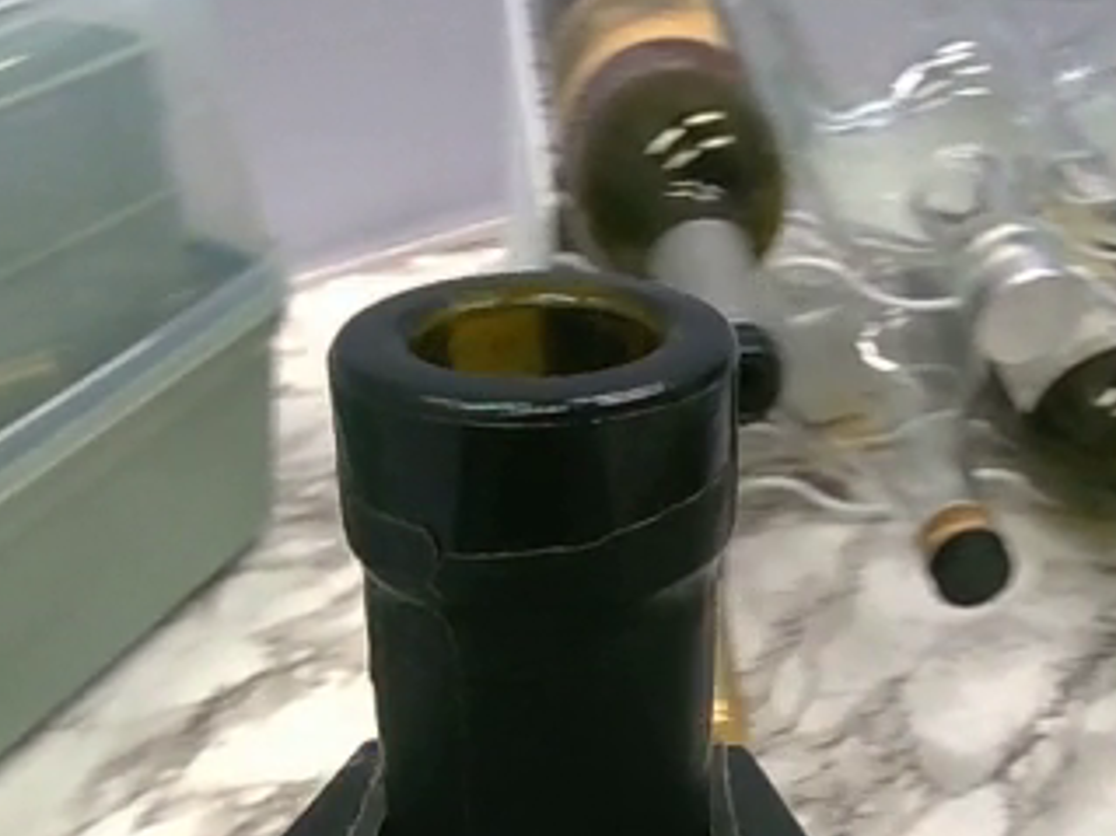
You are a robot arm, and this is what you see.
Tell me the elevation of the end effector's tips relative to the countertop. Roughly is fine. ~24 centimeters.
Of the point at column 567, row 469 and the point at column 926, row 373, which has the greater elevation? The point at column 567, row 469.
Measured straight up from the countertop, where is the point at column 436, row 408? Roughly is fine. ~31 centimeters.
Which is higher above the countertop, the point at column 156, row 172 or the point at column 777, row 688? The point at column 156, row 172.
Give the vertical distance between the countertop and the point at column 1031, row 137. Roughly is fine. ~15 centimeters.
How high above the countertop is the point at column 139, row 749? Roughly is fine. ~0 centimeters.
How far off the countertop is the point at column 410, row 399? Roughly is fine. ~31 centimeters.
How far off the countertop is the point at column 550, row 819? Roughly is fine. ~28 centimeters.
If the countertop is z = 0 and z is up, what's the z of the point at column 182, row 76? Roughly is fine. ~18 centimeters.
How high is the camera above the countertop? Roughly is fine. ~36 centimeters.
